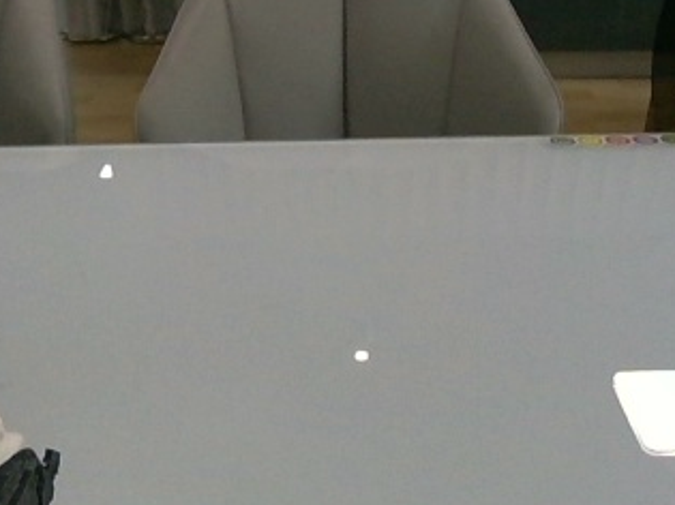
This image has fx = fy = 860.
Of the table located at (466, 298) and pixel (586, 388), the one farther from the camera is the table located at (466, 298).
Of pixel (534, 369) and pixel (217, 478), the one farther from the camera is pixel (534, 369).
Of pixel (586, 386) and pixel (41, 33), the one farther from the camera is pixel (41, 33).
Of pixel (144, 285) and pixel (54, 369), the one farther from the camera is pixel (144, 285).
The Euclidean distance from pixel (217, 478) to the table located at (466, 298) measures 0.249 m.
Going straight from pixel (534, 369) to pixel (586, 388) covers 0.034 m.
